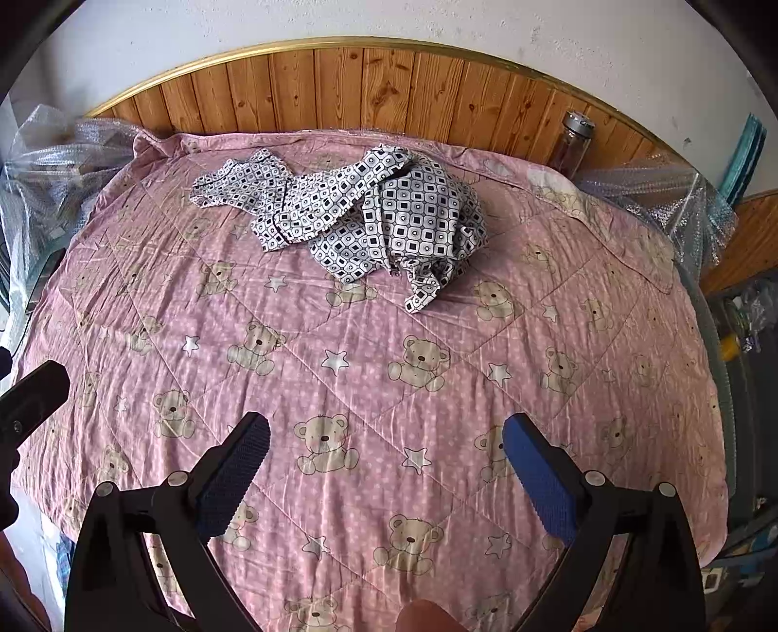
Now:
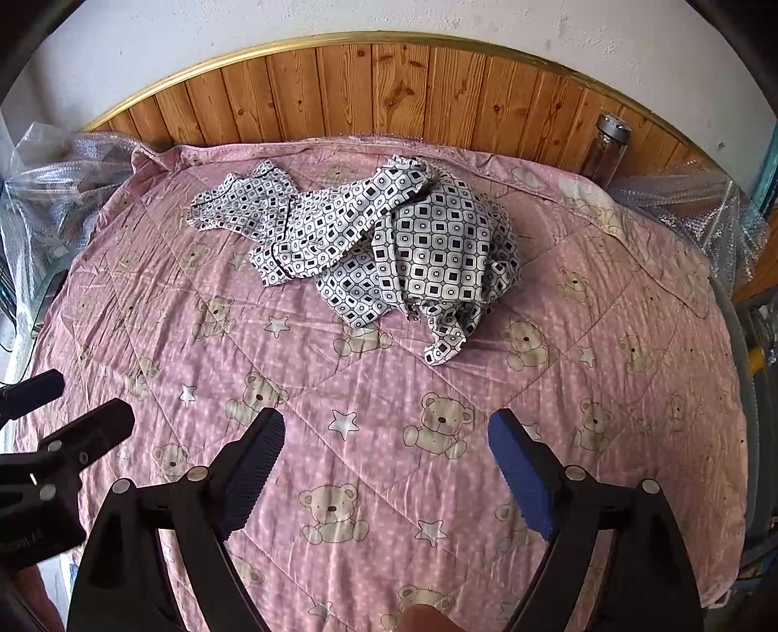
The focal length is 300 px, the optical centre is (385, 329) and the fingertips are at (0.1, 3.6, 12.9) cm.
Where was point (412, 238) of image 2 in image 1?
[395, 204]
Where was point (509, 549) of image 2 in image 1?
[491, 479]
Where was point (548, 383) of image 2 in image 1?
[515, 332]
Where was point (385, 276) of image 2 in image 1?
[373, 235]
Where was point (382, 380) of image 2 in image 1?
[368, 325]
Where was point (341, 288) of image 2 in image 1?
[333, 250]
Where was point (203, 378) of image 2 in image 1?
[206, 330]
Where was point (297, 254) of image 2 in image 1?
[295, 222]
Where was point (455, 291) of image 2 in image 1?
[430, 248]
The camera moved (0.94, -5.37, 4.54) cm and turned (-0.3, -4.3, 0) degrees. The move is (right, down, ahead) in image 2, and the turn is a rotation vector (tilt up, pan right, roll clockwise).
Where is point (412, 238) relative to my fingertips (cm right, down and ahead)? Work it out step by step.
Same point in image 1: (395, 204)
Lens distortion: too large to triangulate
Depth by eye ≈ 23.8 cm
Right of the camera ≈ 2.2 cm
Down from the camera ≈ -7.5 cm
From the fingertips = (right, down, depth) - fingertips = (2.2, -7.5, 23.8) - (0.1, 3.6, 12.9) = (2.1, -11.1, 10.9) cm
Is that point where the fingertips would close? no
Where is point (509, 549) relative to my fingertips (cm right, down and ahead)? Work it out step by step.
Same point in image 1: (491, 479)
Lens distortion: too large to triangulate
Depth by eye ≈ 19.9 cm
Right of the camera ≈ 11.2 cm
Down from the camera ≈ 19.8 cm
From the fingertips = (right, down, depth) - fingertips = (11.2, 19.8, 19.9) - (0.1, 3.6, 12.9) = (11.1, 16.2, 7.0) cm
Is that point where the fingertips would close? no
